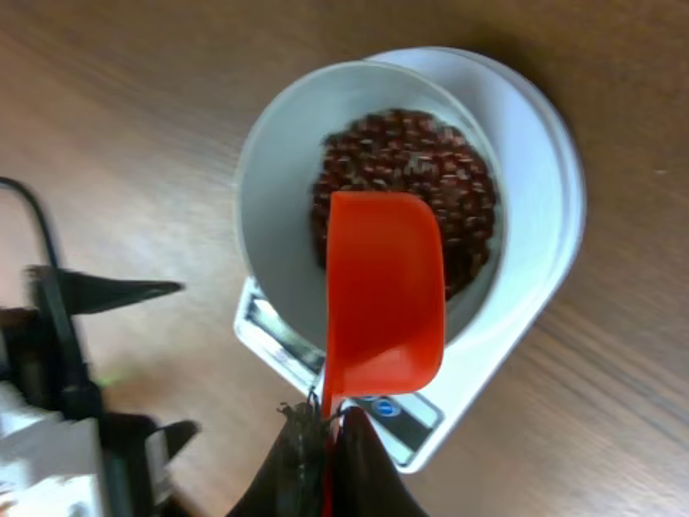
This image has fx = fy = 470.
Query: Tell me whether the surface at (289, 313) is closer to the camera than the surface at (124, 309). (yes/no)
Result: yes
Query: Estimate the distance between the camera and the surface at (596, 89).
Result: 20.7 centimetres
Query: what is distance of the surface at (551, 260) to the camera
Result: 19.6 centimetres
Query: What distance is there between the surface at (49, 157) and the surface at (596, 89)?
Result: 44.5 centimetres
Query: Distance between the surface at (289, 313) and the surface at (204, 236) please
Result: 15.8 centimetres
